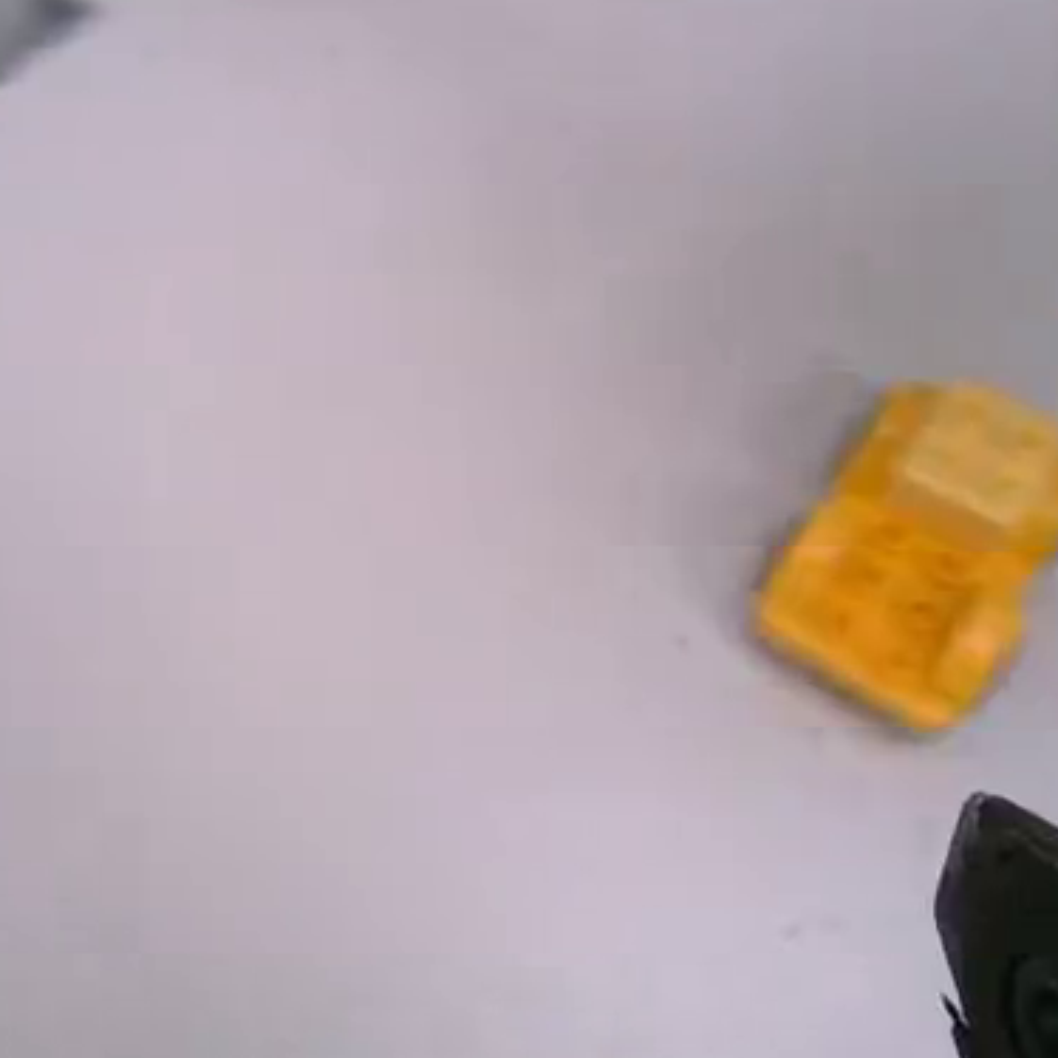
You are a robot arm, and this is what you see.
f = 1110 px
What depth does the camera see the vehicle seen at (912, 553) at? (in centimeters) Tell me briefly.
In this image, the depth of the vehicle seen at (912, 553) is roughly 28.7 cm.
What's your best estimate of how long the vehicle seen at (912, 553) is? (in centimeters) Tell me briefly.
Along its longest axis, the vehicle seen at (912, 553) measures 9.1 cm.
